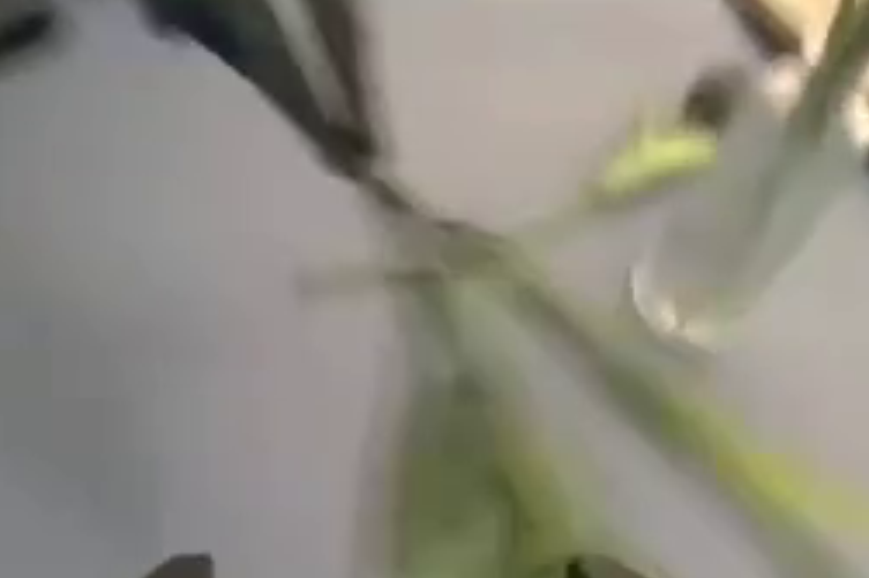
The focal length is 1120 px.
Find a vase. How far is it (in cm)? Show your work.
Location: (746, 209)
Edges: (667, 338), (803, 126)
Size in the image = √((803 − 667)² + (338 − 126)²) = 252 px
Actual size ≈ 10.7 cm
Depth = focal length × actual size ÷ size in the image = 1120 × 10.7 ÷ 252 = 47.6 cm
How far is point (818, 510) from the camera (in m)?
0.46
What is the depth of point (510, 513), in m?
0.42
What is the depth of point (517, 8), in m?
0.67
